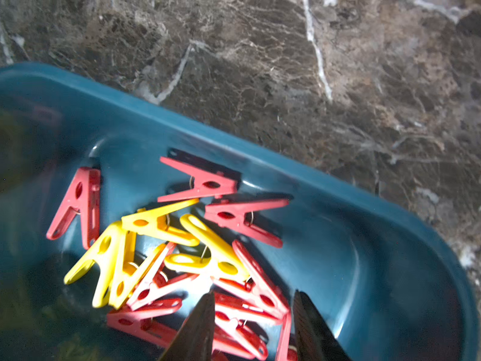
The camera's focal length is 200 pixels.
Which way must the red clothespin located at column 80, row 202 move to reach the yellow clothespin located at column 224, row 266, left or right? right
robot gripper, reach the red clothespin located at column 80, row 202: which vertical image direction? up
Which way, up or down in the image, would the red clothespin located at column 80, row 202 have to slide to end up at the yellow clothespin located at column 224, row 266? down
